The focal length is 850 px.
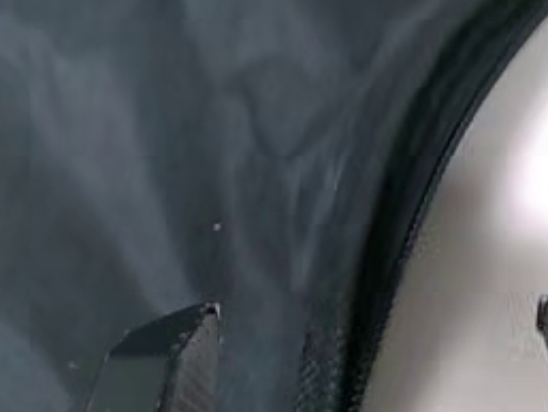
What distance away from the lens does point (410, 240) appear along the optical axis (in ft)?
0.50

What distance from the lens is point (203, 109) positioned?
0.541 feet

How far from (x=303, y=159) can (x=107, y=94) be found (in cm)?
4.3

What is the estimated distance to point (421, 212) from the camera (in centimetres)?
15.3

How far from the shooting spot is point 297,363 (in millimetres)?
150

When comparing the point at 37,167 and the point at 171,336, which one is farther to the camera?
the point at 37,167

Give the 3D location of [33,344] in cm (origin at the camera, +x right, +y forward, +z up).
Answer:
(-4.7, 16.5, -2.7)

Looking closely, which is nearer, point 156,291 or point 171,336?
point 171,336

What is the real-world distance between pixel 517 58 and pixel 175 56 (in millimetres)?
67

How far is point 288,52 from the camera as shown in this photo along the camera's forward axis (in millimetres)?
162

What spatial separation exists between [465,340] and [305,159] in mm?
44

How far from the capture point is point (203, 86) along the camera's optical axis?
16.6 centimetres

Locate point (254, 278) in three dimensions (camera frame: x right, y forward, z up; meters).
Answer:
(-0.003, 0.155, -0.013)

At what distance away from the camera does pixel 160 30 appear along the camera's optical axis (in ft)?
0.56

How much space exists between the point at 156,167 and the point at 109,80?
0.02 m

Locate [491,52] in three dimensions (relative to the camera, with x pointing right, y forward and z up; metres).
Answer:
(0.039, 0.153, 0.027)

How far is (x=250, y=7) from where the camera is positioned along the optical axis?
0.546ft

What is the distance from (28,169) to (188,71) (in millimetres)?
39

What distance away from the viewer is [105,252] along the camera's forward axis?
0.16 metres

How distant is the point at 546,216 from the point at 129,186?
0.08m
